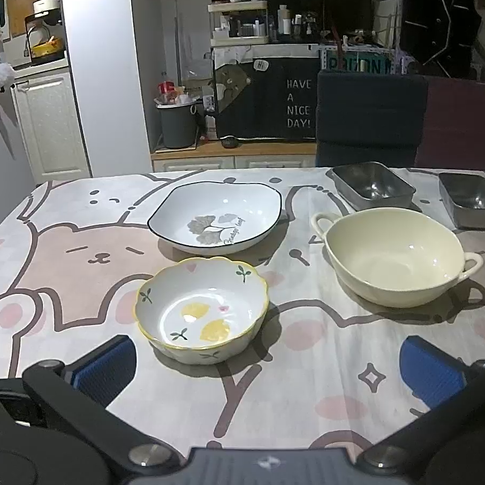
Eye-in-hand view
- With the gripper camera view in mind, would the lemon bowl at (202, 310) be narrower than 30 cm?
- yes
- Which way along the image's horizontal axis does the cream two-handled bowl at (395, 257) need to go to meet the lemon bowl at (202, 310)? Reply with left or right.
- left
